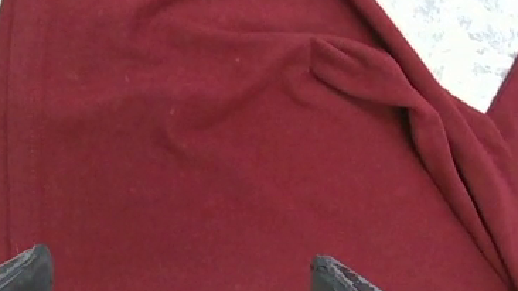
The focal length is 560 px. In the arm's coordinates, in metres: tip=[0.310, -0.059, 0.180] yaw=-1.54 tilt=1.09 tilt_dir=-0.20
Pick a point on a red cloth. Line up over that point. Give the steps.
Red cloth: at (213, 117)
Where the gripper would land: (73, 276)
Offset right in the image ≈ 0.080 m
Offset up in the image ≈ 0.098 m
Image right, in the arm's axes = (cos(yaw), sin(yaw)) = (cos(-1.54), sin(-1.54)) = (0.031, -1.000)
Image up, in the arm's axes = (-sin(yaw), cos(yaw)) = (1.000, 0.031)
Move = offset right * image right + offset up * image up = 0.080 * (0.031, -1.000) + 0.098 * (1.000, 0.031) = (0.100, -0.077) m
Target = tip + move = (0.310, -0.059) + (0.100, -0.077) = (0.410, -0.136) m
Length of the move = sqrt(0.100^2 + (-0.077)^2) = 0.126 m
Lined up before moving (within 0.02 m)? 0.126 >= 0.02, so no
